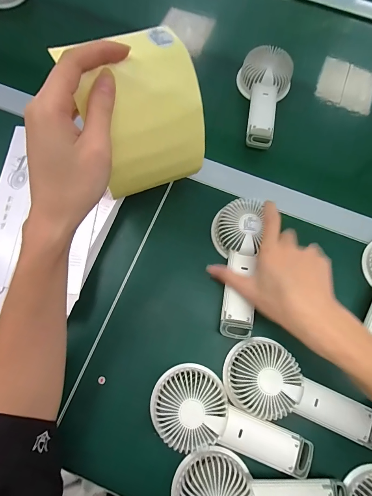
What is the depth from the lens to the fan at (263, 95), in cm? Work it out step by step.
Edge pixels: (279, 47), (246, 146)
Actual span across the view ≈ 16.4 cm
Apparent span = √((279 − 246)² + (146 − 47)²) = 104 px
Focal length ≈ 290 px
Distance from the camera = focal length × actual span ÷ apparent span = 290 × 16.4 ÷ 104 = 45.7 cm
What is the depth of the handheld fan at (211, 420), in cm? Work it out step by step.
Edge pixels: (163, 373), (306, 478)
Actual span across the view ≈ 19.6 cm
Apparent span = √((306 − 163)² + (478 − 373)²) = 177 px
Distance from the camera = focal length × actual span ÷ apparent span = 290 × 19.6 ÷ 177 = 32.1 cm
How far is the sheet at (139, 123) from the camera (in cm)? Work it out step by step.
Edge pixels: (114, 36), (162, 185)
Actual span across the view ≈ 15.1 cm
Apparent span = √((162 − 114)² + (185 − 36)²) = 157 px
Distance from the camera = focal length × actual span ÷ apparent span = 290 × 15.1 ÷ 157 = 27.9 cm
